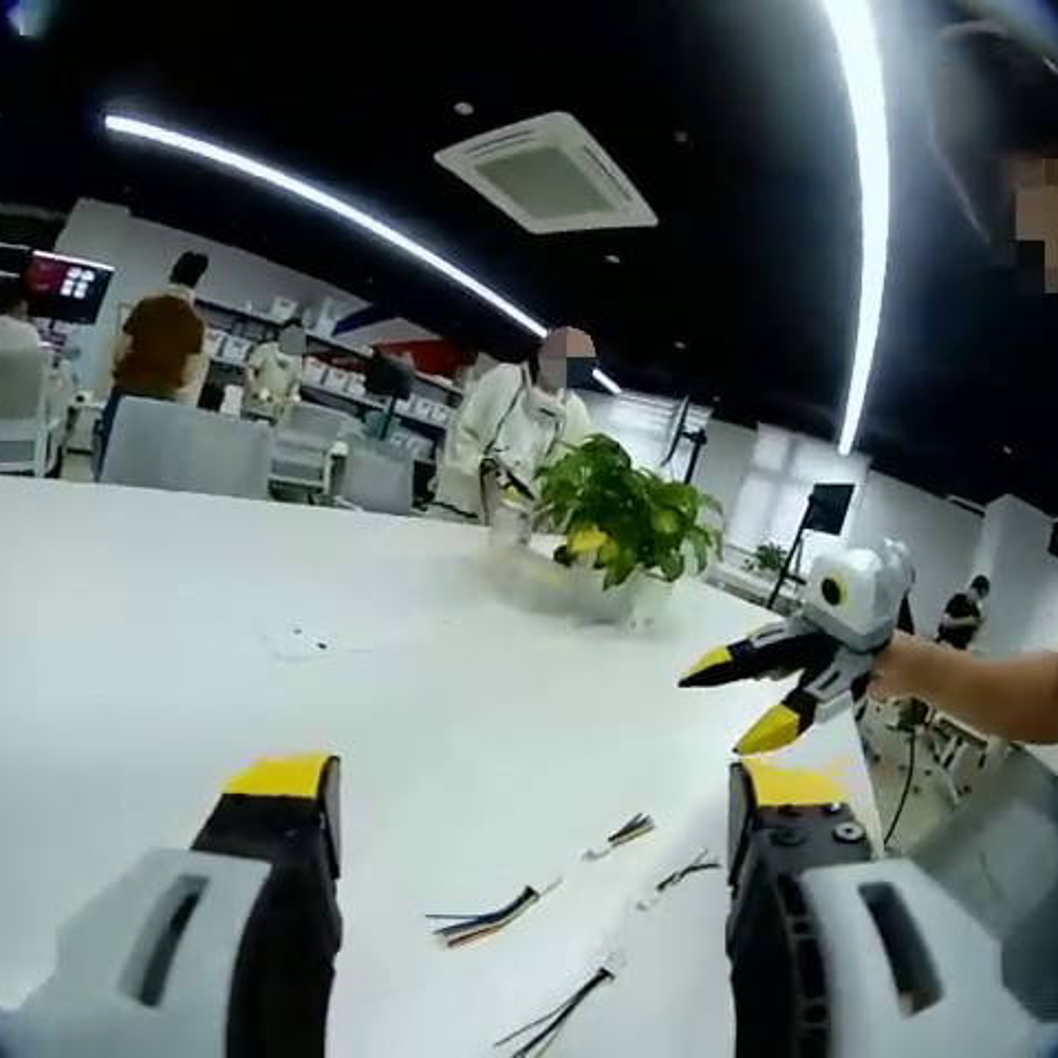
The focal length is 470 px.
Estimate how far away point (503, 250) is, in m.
3.309
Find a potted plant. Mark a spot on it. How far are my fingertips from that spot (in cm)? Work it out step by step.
Where the fingertips would meet: at (534, 727), depth: about 12.4 cm
Potted plant: at (624, 519), depth: about 80.0 cm
Ahead = object depth - fingertip depth = 80.0 - 12.4 = 67.6 cm
Right of the fingertips: about 14.4 cm
Down from the fingertips: about -10.0 cm
Total distance = sqrt(ahead^2 + right^2 + down^2) = sqrt(67.6^2 + 14.4^2 + (-10.0)^2) = 69.8 cm
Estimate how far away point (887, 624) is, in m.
0.280
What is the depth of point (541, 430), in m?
1.600
